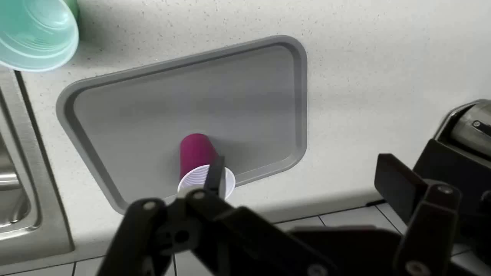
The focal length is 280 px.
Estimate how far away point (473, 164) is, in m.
0.663
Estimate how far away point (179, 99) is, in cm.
47.9
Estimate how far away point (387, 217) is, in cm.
82.1
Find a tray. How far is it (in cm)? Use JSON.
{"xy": [245, 96], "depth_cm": 51.6}
